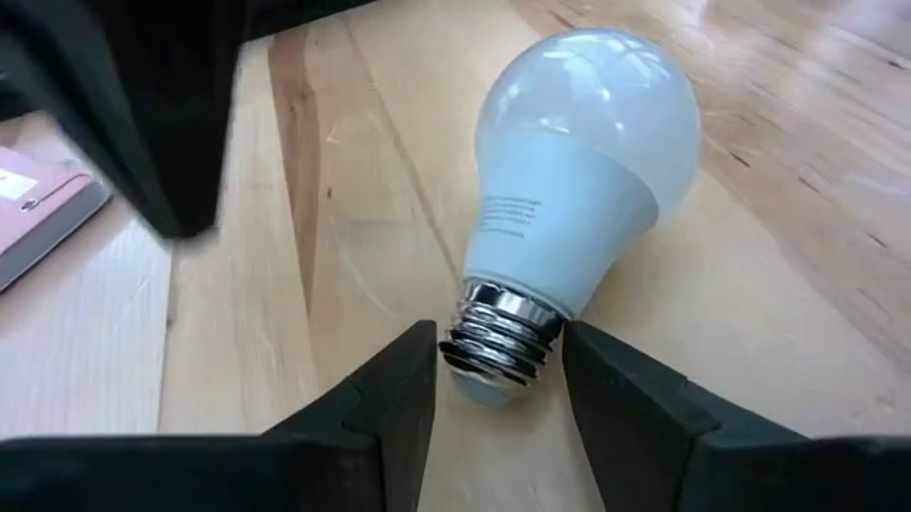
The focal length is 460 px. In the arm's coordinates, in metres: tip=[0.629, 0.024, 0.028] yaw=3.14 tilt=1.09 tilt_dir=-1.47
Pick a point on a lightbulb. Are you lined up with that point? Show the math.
Lightbulb: pixel (584, 158)
Going straight down, the gripper lands at: (502, 340)
Gap right in the image ≈ 0.023 m
Gap up in the image ≈ 0.025 m
Image right, in the arm's axes = (cos(yaw), sin(yaw)) = (cos(3.14), sin(3.14)) = (-1.000, 0.002)
Image up, in the arm's axes = (-sin(yaw), cos(yaw)) = (-0.002, -1.000)
Move = gap right * image right + gap up * image up = 0.023 * (-1.000, 0.002) + 0.025 * (-0.002, -1.000) = (-0.023, -0.025) m
New position = tip + move = (0.629, 0.024) + (-0.023, -0.025) = (0.606, -0.001) m
Distance to move = sqrt((-0.023)^2 + (-0.025)^2) = 0.034 m
Lined up (within 0.02 m)? 0.034 >= 0.02, so no
